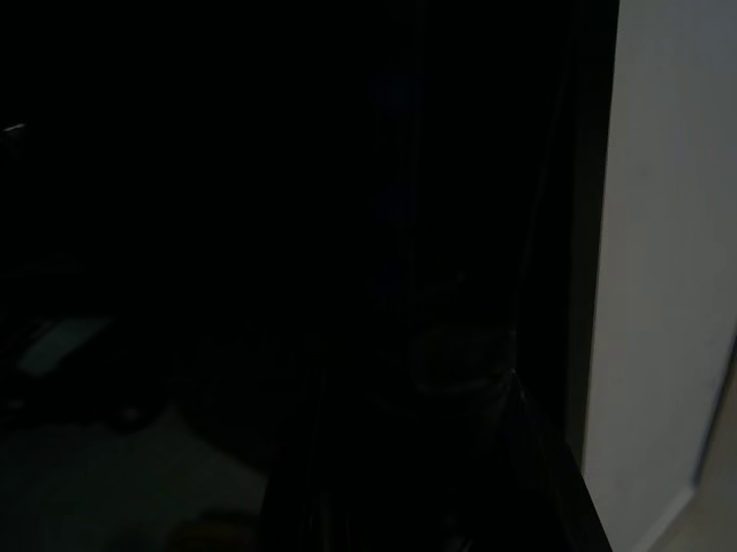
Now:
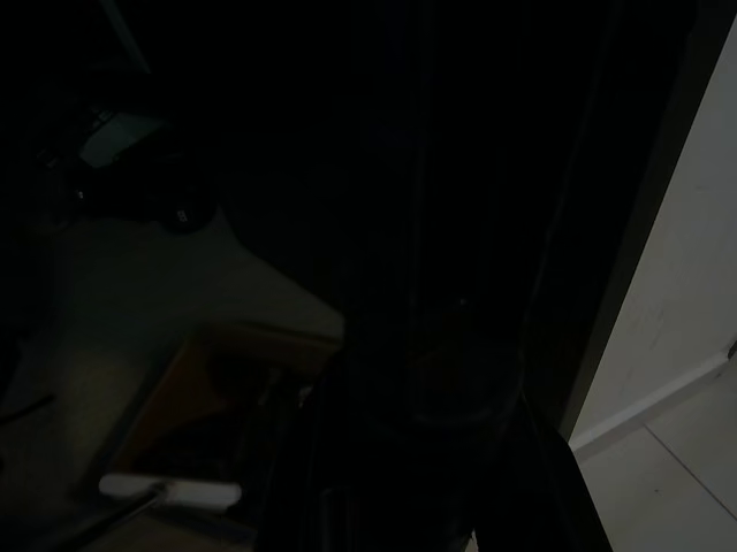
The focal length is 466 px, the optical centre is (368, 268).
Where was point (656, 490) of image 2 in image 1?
out of view
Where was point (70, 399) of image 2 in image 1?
out of view
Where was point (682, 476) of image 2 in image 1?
out of view
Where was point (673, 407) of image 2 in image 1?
out of view
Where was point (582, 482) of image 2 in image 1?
on the gripper
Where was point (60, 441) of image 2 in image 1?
out of view
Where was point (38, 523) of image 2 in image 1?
out of view
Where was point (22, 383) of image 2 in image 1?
out of view
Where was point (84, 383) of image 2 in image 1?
out of view
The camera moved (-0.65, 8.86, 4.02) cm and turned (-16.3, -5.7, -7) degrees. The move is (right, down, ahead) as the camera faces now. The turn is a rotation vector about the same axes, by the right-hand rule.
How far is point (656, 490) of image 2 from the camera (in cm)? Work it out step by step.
Match in image 1: out of view, so can't triangulate
Depth by eye ≈ 73.7 cm
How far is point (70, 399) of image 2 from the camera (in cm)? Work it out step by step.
Match in image 1: out of view, so can't triangulate
Depth by eye ≈ 95.2 cm
